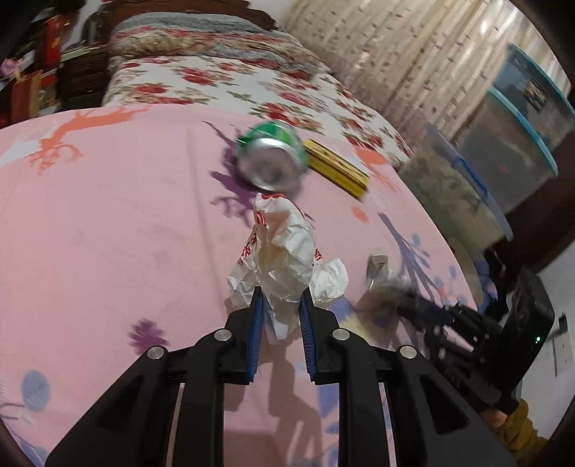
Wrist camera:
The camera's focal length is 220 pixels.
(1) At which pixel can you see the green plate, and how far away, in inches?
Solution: I don't see any green plate in this image.
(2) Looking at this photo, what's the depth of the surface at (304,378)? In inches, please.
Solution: 6 inches
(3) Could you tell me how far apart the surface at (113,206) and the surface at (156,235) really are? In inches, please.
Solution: 2 inches
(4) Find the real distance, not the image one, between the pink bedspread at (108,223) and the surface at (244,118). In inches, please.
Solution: 13 inches
